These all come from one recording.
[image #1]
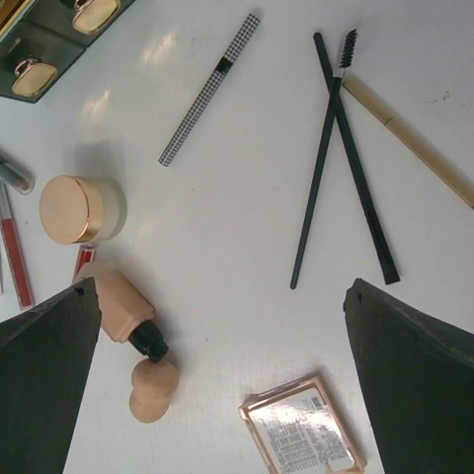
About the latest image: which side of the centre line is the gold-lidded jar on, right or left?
Left.
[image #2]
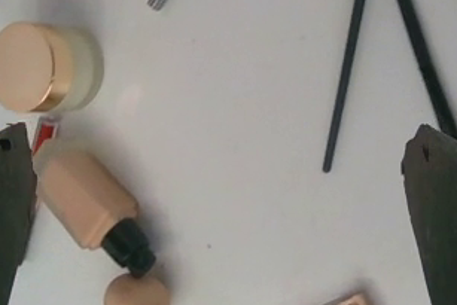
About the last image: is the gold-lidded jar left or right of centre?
Left.
